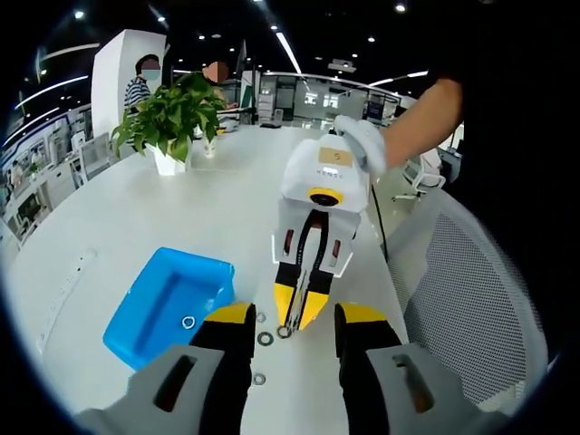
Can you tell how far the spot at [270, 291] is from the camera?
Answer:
About 25.2 centimeters.
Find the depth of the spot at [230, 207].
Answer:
About 41.4 centimeters.
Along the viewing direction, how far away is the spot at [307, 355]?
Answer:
About 17.8 centimeters.
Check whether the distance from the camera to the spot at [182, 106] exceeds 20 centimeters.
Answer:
Yes.
